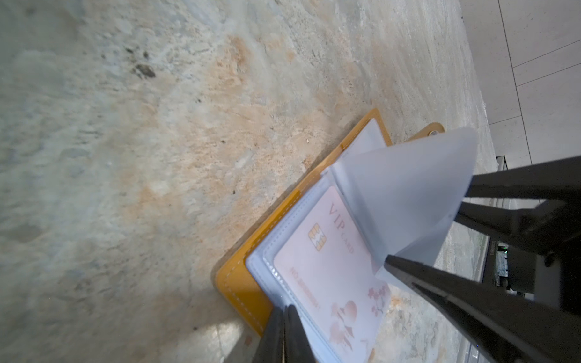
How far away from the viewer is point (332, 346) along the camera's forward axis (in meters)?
0.105

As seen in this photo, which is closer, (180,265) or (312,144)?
(180,265)

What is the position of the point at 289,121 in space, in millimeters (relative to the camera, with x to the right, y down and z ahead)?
(-1, -31, 121)

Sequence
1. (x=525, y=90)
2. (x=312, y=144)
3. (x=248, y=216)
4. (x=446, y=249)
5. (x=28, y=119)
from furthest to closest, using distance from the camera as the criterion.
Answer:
(x=525, y=90) > (x=446, y=249) > (x=312, y=144) > (x=248, y=216) > (x=28, y=119)

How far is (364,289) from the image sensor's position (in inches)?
5.02

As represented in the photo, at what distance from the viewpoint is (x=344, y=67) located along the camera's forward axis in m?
0.164

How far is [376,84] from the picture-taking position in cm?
19.3

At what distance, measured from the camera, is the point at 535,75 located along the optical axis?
47.6 centimetres

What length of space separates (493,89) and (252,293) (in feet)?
2.236

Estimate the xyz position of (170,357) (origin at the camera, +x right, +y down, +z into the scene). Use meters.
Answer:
(-0.042, 0.058, 0.070)

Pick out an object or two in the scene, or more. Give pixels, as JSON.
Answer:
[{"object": "lifted clear sleeve page", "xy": [412, 203]}]

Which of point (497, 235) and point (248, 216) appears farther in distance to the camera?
point (497, 235)

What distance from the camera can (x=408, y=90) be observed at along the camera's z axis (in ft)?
0.772

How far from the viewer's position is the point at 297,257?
100 mm

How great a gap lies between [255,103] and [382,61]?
15.4 cm

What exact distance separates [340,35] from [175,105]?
13.6 centimetres

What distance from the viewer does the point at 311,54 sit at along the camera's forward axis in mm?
142

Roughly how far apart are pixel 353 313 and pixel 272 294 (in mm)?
55
